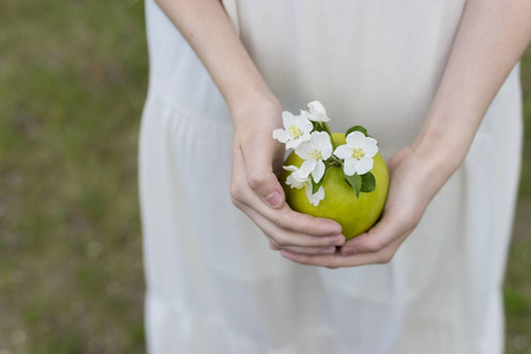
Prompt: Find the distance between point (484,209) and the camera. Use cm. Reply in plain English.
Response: 94.6 cm from the camera.

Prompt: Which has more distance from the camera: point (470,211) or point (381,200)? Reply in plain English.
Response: Point (470,211) is further.

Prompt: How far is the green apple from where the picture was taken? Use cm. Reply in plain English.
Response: Maybe 75.4 cm.

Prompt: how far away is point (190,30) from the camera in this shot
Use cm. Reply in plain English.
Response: The camera is 82.7 cm from point (190,30).

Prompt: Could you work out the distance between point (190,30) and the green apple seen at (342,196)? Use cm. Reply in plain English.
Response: The distance is about 19.3 cm.

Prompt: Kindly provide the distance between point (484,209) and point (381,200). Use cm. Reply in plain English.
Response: About 20.2 cm apart.

